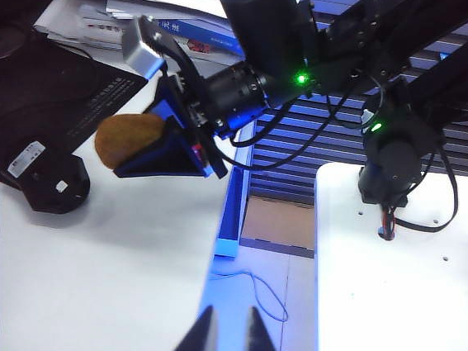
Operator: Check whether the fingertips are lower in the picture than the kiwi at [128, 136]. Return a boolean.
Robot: true
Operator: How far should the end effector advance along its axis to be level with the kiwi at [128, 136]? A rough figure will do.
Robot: 24 cm
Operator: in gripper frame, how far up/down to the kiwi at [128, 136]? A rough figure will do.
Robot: 7 cm down
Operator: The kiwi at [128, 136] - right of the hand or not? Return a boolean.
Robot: false
